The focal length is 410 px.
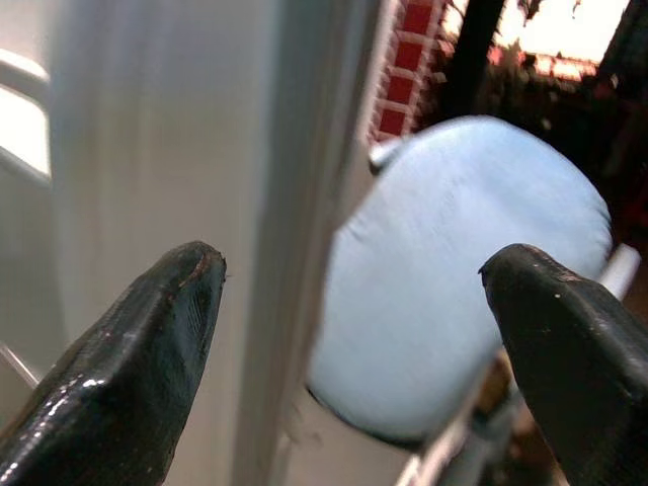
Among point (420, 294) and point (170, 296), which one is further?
point (420, 294)

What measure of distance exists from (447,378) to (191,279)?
1.654 feet

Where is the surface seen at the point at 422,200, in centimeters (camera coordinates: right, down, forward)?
(14.3, -5.2, 57.8)

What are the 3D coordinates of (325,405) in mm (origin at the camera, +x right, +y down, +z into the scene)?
(5, 261, 630)

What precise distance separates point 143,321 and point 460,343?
1.652 feet

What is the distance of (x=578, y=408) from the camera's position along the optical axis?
69 millimetres

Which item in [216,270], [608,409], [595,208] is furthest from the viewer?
[595,208]

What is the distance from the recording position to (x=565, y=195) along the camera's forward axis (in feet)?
1.650

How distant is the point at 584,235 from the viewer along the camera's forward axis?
19.03 inches

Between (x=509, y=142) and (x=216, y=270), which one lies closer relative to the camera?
(x=216, y=270)

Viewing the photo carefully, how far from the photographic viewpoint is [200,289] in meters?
0.084

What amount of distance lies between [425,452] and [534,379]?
572 mm

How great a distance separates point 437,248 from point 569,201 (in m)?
0.169

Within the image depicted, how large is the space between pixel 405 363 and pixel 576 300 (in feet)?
1.649

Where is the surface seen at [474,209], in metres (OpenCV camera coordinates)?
(0.202, -0.038, 0.538)

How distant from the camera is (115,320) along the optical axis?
0.066 meters

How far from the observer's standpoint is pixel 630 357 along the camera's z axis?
0.061m

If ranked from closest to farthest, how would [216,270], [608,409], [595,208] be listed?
[608,409] < [216,270] < [595,208]

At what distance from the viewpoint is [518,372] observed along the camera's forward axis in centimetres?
8.8

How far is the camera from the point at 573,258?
48.0 cm

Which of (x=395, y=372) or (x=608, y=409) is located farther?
(x=395, y=372)

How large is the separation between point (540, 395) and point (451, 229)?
1.594 ft

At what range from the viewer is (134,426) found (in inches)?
2.44
